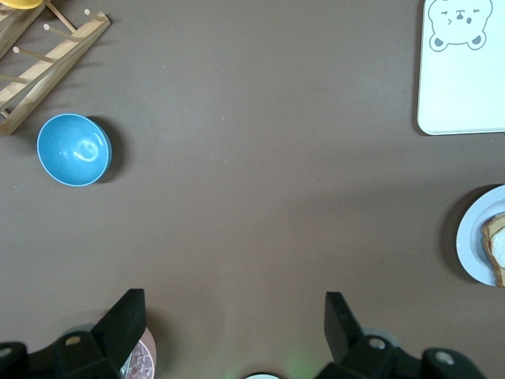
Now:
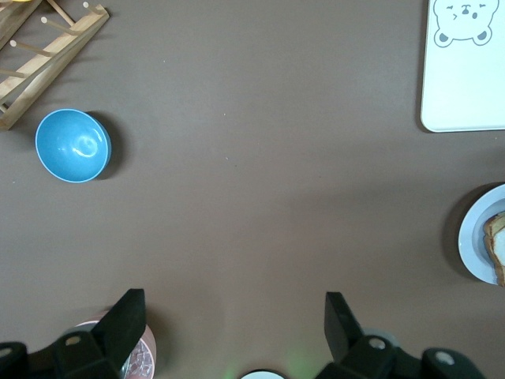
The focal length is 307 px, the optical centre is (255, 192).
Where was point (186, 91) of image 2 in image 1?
[186, 96]
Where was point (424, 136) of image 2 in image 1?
[421, 139]
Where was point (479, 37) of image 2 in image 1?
[473, 41]
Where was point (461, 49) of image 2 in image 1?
[456, 53]
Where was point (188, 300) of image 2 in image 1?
[188, 303]
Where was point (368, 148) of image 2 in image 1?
[366, 151]
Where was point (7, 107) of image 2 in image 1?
[9, 112]
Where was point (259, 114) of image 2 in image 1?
[258, 118]
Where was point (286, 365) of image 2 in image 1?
[285, 368]
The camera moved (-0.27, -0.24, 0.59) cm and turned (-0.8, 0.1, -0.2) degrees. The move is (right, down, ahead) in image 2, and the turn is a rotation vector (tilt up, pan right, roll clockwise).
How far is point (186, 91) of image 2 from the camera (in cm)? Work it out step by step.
Same point in image 1: (186, 96)
Lens distortion: small
With the camera's turn undone = (186, 96) rotated by (0.8, -0.1, 0.2) degrees = (185, 91)
Parallax in x = 185 - 186 = -1 px, too small to triangulate
Depth ≈ 59.0 cm
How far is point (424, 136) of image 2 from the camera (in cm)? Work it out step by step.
Same point in image 1: (421, 139)
Lens distortion: small
With the camera's turn undone = (421, 139) rotated by (0.8, -0.1, 0.2) degrees = (421, 135)
Parallax in x = 421 - 424 = -3 px, too small to triangulate
Depth ≈ 60.2 cm
